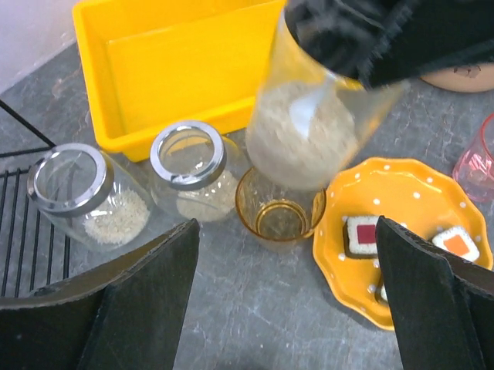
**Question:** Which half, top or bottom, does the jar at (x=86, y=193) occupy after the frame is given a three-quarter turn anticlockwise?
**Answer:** top

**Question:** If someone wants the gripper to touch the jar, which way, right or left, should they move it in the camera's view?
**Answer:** left

